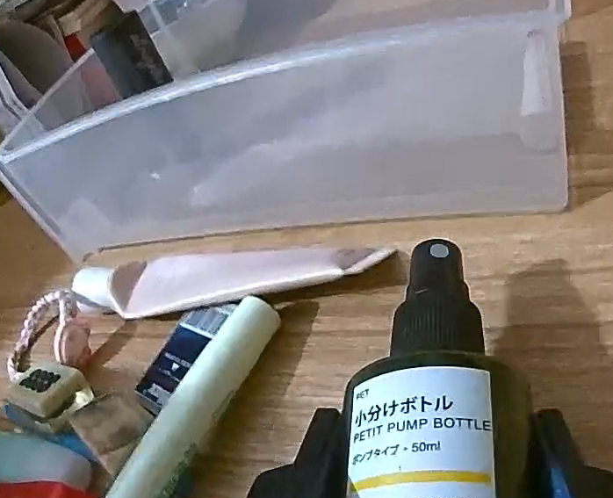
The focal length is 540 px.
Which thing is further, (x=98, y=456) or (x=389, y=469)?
(x=98, y=456)

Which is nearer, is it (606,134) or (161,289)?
(606,134)

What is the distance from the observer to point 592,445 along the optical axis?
112mm

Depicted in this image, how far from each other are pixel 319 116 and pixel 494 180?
60 mm

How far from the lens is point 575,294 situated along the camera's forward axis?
0.144 meters

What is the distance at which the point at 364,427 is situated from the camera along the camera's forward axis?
98 mm

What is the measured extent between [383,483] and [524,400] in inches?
1.30

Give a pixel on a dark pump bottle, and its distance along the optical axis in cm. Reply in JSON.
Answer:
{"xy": [430, 483], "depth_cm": 8.4}

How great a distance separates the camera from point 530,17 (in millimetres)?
119

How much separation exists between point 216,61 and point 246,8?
0.163 feet

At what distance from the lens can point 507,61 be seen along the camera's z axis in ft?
0.430

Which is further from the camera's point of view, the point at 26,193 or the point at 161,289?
the point at 26,193

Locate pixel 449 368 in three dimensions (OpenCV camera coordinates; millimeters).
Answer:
(26, 22, 97)

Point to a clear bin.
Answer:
[303,132]

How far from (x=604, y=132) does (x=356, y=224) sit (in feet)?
0.340

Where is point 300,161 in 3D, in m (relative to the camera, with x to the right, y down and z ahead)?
(-0.003, -0.030, 0.186)

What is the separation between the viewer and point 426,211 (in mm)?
188

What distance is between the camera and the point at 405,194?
0.184 meters

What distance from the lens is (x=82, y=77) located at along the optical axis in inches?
11.25
